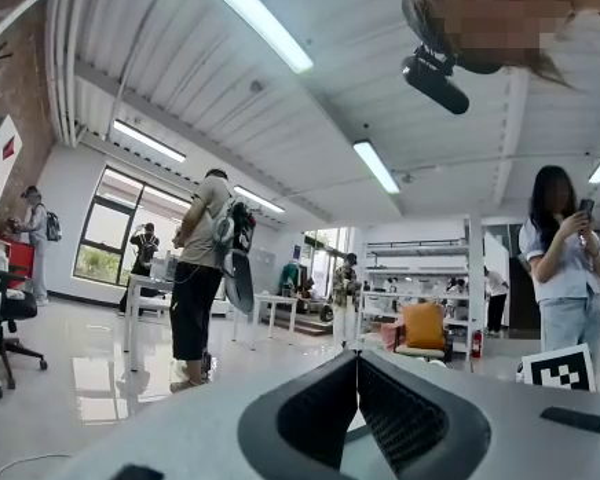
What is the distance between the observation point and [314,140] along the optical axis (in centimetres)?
274.6

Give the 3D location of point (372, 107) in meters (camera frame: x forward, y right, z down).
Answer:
(1.972, 0.717, -1.464)

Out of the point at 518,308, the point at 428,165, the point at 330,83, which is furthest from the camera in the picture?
the point at 518,308

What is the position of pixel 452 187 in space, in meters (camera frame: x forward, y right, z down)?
(2.871, 2.524, -0.943)

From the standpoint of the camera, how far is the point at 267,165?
355.8 centimetres

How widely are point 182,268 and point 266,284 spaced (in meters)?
4.06

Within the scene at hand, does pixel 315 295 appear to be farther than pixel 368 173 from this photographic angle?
Yes

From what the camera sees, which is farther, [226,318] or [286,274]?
[286,274]

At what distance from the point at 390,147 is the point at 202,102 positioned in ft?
8.11

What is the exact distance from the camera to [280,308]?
5007 millimetres

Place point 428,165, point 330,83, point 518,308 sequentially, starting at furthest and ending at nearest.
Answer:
point 518,308 → point 428,165 → point 330,83

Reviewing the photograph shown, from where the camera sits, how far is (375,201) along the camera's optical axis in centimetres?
399.6

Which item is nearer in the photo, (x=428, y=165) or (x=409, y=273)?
(x=428, y=165)

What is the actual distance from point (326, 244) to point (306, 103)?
145.01 inches

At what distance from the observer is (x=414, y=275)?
10.605 ft

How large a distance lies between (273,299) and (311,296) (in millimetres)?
2455

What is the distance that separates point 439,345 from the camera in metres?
1.46

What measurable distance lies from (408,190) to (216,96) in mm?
3245

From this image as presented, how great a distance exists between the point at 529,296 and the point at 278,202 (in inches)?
249.95

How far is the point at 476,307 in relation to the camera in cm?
260.0

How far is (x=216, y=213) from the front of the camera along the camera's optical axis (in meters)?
1.45

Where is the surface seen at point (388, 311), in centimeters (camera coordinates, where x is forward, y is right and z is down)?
(333.3, 153.9, 129.1)

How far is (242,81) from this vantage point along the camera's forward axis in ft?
6.62
